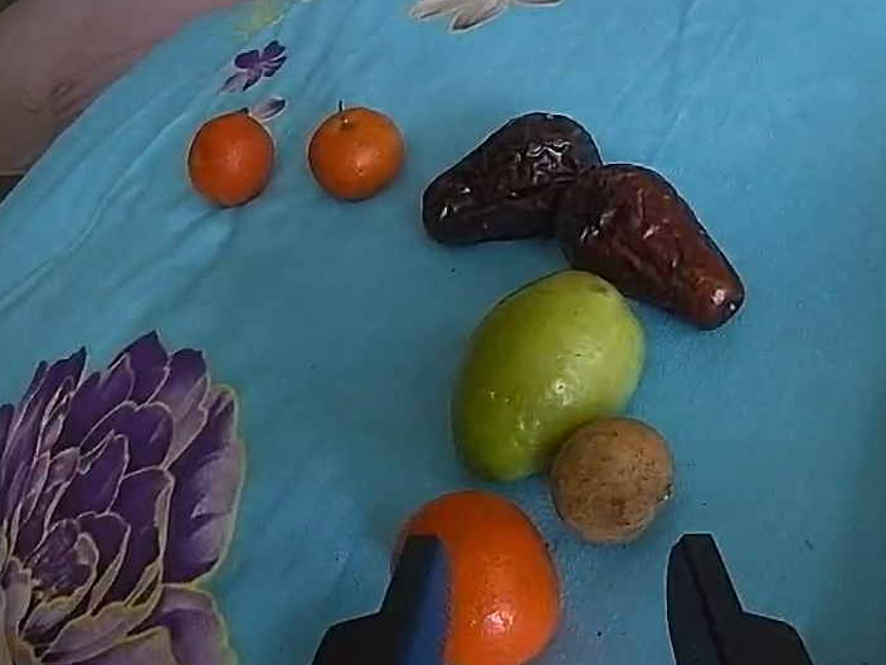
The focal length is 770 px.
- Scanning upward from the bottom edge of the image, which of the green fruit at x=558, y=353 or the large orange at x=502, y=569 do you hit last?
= the green fruit
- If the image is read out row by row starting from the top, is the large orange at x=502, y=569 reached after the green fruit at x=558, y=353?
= yes
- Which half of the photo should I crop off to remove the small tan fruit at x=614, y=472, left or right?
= right
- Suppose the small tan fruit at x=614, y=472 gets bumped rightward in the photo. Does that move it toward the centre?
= no
